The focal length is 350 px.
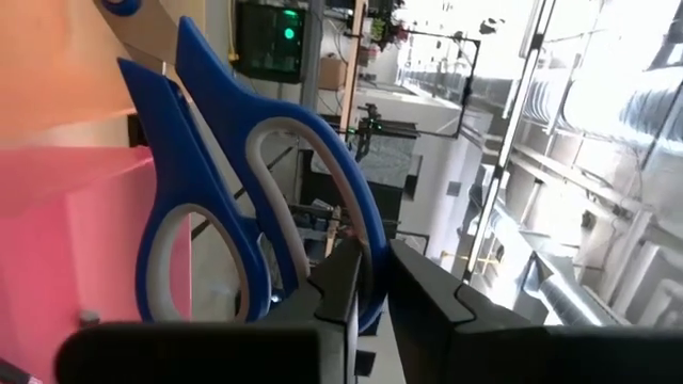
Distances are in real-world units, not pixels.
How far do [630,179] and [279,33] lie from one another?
3.057 m

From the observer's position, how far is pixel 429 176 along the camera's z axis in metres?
4.304

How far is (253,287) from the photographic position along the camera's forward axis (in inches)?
3.83

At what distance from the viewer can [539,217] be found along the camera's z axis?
393.3cm

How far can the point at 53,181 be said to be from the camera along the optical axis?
0.374 feet

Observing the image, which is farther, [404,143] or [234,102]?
[404,143]

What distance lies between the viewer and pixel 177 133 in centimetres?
9.4

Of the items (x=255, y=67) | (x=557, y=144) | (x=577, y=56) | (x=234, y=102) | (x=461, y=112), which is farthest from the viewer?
(x=461, y=112)

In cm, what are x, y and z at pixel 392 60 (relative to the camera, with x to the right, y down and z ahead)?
(55.0, -146.0, 377.8)

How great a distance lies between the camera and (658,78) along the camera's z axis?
2569mm

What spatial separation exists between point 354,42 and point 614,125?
2.335 meters

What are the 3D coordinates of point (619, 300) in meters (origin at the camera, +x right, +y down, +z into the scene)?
(2.369, 0.912, 2.916)

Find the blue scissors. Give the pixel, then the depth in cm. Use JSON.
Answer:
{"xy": [215, 214], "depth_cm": 9.7}

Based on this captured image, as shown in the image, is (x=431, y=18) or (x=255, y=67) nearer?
(x=255, y=67)

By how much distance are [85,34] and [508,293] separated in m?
4.419

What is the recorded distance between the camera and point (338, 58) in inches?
128.37

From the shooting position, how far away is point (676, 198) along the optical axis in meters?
2.482

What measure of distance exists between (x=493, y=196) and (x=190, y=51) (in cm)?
458.1
